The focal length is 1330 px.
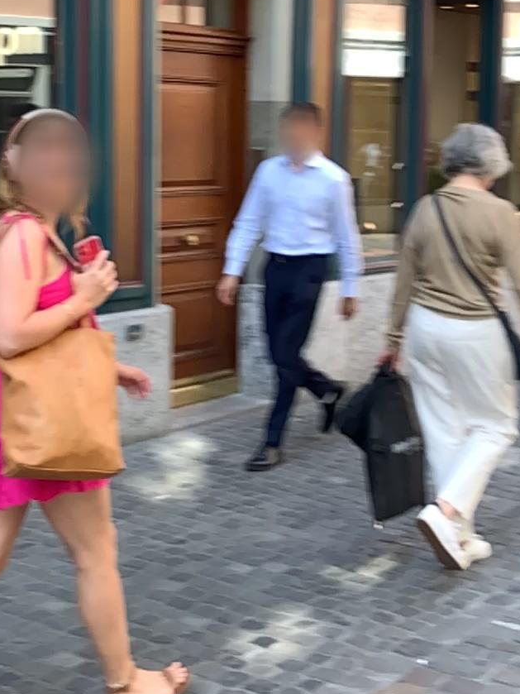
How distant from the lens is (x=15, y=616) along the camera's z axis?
438 cm

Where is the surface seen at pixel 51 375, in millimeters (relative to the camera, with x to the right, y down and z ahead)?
(-513, 68, 3279)

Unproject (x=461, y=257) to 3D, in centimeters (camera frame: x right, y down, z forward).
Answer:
(74, -33, 489)

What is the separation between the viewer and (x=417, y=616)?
4.53m

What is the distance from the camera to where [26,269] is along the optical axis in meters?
3.37

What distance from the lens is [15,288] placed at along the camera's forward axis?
3.36 meters

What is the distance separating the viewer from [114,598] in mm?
3662

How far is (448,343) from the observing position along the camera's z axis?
4.96m

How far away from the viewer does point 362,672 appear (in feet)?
13.3

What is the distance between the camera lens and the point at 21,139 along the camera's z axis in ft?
11.2

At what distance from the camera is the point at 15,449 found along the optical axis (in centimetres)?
331

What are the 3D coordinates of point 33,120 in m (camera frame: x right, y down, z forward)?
(-0.59, -0.58, 3.38)
